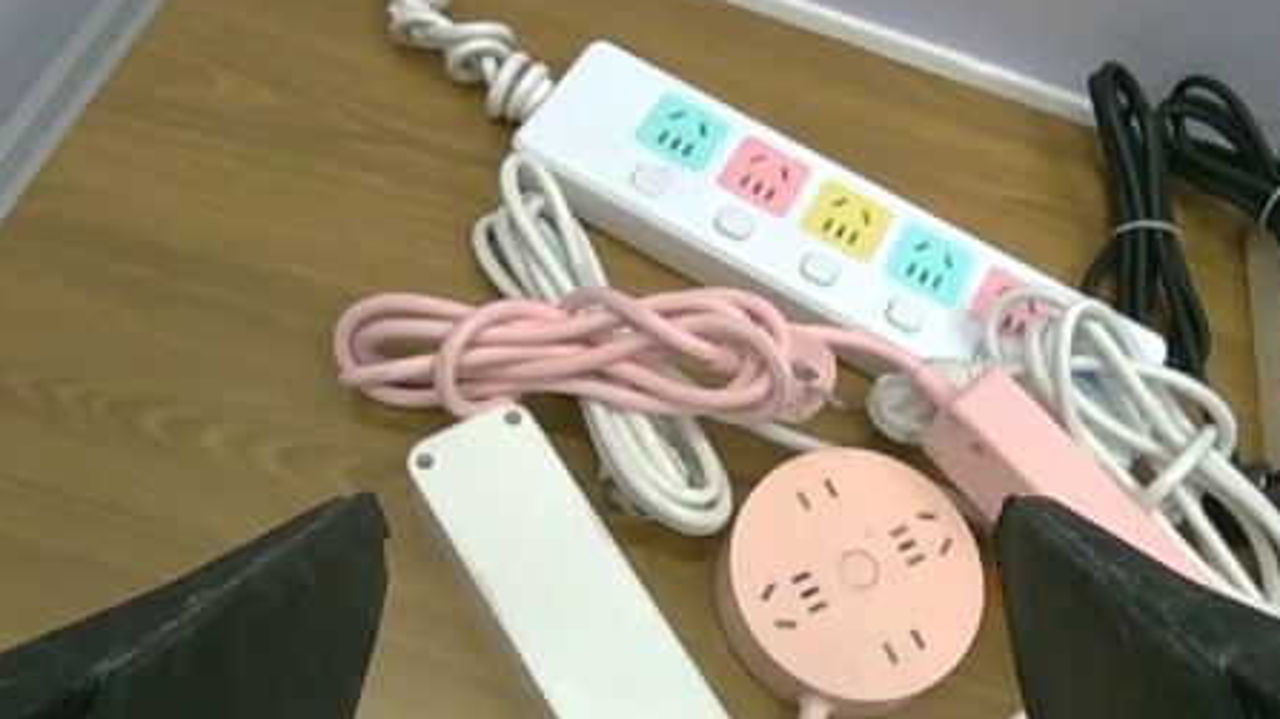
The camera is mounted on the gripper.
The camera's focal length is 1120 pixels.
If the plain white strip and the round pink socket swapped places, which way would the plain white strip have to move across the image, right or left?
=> right
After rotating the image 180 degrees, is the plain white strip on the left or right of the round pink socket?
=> right
